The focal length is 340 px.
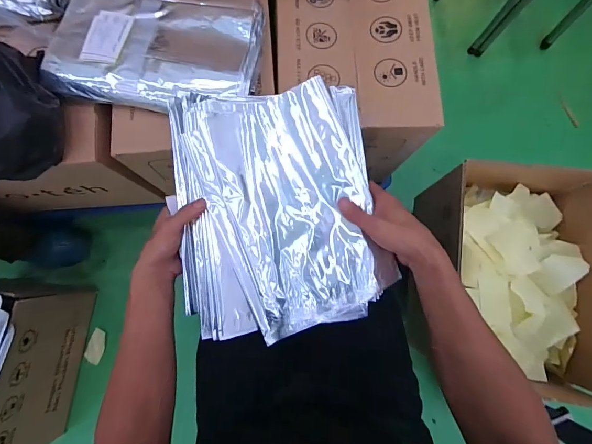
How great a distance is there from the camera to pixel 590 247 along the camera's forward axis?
0.638m

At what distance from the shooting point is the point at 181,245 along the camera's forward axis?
45.5 centimetres

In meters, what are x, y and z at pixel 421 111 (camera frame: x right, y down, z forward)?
(0.200, -0.179, 0.543)

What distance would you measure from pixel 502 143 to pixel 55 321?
1.378 m

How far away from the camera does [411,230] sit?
42.8 centimetres

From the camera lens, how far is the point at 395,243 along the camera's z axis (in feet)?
1.429

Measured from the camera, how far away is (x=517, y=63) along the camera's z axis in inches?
42.36

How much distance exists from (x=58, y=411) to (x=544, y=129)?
1598 millimetres

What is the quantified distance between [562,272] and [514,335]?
0.144 m

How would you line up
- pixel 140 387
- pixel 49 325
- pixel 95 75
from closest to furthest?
pixel 140 387, pixel 95 75, pixel 49 325

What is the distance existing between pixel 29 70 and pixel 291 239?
1.495ft

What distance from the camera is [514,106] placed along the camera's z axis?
1097 mm

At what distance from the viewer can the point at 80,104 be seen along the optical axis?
0.516 m

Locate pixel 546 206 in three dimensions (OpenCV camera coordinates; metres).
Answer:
(0.511, -0.036, 0.719)

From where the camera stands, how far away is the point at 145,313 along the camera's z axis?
0.426 m

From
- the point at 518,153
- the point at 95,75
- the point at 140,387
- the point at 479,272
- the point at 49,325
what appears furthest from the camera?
the point at 518,153

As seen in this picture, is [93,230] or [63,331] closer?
[63,331]

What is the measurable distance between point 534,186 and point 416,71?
0.349 meters

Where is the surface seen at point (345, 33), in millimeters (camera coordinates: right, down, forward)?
(84, -326, 563)

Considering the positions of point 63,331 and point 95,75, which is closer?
point 95,75

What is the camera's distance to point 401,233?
0.432 metres

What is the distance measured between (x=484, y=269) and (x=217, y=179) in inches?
20.28

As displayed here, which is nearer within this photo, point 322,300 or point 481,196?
point 322,300
